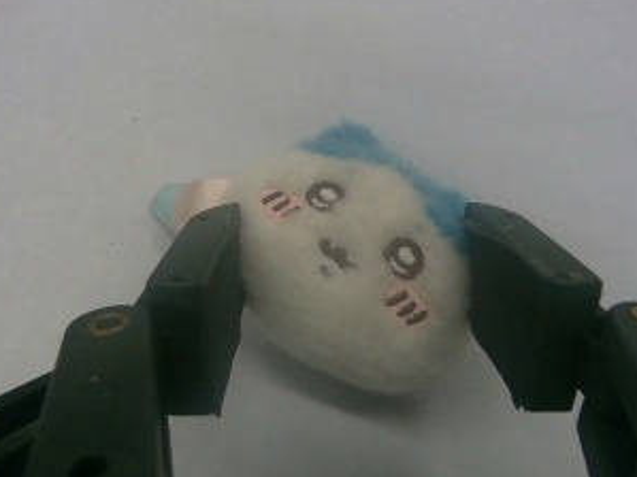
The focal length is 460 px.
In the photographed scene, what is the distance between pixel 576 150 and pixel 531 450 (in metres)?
0.088

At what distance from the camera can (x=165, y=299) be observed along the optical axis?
70mm

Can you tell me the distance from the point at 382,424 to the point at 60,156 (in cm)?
11.6

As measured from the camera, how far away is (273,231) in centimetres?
9.3

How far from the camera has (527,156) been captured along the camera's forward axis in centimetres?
13.9

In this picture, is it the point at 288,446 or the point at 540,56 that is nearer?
the point at 288,446

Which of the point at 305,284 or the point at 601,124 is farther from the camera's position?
the point at 601,124

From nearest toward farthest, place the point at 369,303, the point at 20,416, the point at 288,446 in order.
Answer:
the point at 20,416
the point at 369,303
the point at 288,446

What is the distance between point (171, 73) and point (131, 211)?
0.156 ft

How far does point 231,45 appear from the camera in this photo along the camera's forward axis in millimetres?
149

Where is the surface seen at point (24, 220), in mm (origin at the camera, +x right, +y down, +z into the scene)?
(-81, -5, 127)

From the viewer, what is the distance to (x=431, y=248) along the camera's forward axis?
9.1cm

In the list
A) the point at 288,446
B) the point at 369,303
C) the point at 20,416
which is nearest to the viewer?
the point at 20,416

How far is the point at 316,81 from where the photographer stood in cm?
14.5

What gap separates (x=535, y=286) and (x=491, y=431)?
2.25 inches

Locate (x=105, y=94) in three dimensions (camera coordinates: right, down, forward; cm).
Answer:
(-6.5, -4.4, 14.2)

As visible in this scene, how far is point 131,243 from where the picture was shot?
126mm

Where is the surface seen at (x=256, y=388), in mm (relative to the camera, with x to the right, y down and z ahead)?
(-15, 37, 115)

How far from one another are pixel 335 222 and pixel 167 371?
4.1 cm

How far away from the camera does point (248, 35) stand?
15.1 centimetres

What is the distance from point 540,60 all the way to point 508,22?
1.8cm

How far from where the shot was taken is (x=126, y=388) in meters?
0.056

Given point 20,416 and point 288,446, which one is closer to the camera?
point 20,416
